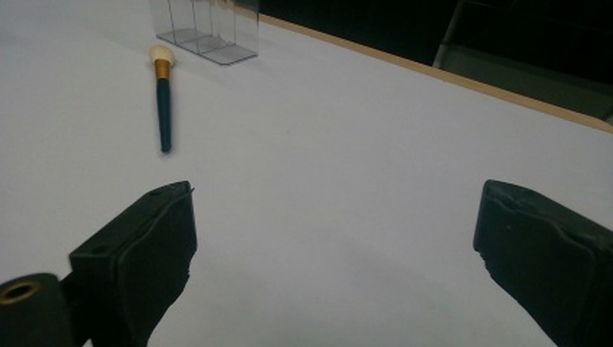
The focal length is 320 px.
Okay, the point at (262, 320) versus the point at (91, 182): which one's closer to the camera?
point at (262, 320)
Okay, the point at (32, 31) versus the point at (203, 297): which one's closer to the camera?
point at (203, 297)
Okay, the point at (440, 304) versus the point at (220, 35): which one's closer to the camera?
point at (440, 304)
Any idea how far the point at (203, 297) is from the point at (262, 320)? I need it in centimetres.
3.0
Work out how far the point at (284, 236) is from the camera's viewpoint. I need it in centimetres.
18.1
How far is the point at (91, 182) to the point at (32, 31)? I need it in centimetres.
29.8
